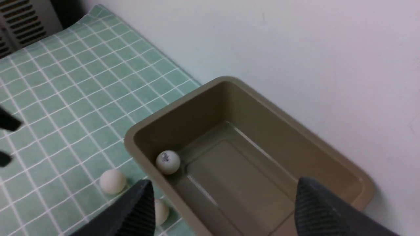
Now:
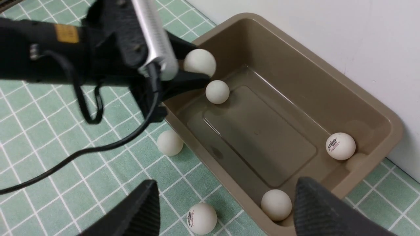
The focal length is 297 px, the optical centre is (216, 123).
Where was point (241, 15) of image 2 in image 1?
[221, 78]
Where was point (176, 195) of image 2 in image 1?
out of view
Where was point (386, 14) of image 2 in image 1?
[350, 84]
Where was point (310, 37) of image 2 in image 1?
[285, 99]
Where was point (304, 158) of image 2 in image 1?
[284, 214]
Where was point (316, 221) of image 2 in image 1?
on the gripper
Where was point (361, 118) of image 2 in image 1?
[335, 175]
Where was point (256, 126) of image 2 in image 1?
[237, 181]
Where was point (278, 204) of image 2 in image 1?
out of view
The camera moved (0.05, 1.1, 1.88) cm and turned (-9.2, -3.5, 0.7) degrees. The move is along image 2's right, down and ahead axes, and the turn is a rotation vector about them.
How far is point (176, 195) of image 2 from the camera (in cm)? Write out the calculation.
Match in image 1: out of view, so can't triangulate
Depth by eye ≈ 43.7 cm
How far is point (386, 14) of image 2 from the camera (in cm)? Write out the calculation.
Match in image 1: (350, 84)
Lens distortion: small
Without the rotation = (350, 84) rotated by (9.2, 3.5, -0.7) degrees = (377, 30)
Parallax in y = 30 − 14 = 16 px
Pixels from centre = 30 − 123 = -93 px
Depth = (focal length × move down − pixels from centre × move ahead) ÷ parallax = (297 × 1.1 − (-93) × 1.88) ÷ 16 = (326.7 − (-174.84)) ÷ 16 = 501.54 ÷ 16 = 31.3 cm
